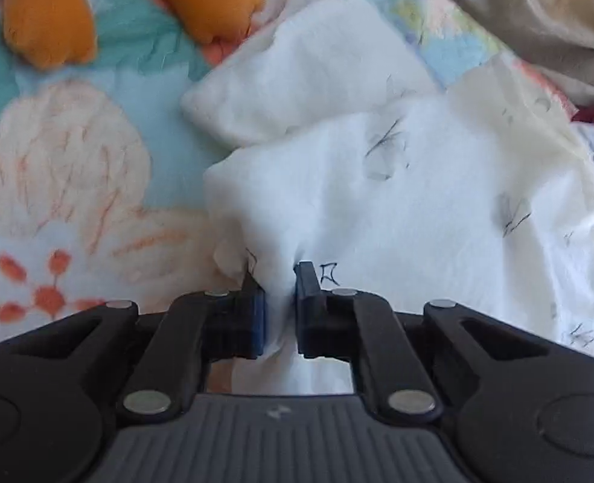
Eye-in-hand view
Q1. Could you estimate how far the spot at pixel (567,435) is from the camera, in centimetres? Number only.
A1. 5.4

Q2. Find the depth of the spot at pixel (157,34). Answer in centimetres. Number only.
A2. 19.3

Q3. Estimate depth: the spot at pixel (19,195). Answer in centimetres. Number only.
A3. 13.3

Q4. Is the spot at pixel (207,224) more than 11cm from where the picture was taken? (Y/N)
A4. Y

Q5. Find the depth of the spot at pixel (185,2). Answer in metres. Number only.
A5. 0.202

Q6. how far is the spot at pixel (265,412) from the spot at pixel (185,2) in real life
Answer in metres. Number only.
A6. 0.208

